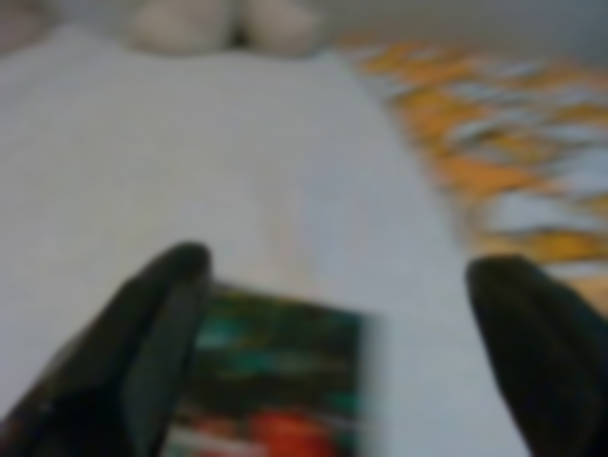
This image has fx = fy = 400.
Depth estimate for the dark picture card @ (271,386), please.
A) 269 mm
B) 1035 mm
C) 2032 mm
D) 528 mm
A)
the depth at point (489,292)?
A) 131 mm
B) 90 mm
B)
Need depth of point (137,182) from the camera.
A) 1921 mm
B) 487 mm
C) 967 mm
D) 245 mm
B)
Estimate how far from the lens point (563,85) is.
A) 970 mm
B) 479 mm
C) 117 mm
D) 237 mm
A)
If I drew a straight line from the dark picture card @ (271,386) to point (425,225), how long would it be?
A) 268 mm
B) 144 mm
A)
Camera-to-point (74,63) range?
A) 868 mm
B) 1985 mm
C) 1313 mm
A)
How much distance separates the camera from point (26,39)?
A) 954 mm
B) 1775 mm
A)
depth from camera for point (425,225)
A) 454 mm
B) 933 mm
A)
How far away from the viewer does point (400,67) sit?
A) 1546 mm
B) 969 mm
B)
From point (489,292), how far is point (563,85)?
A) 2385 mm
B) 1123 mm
B)
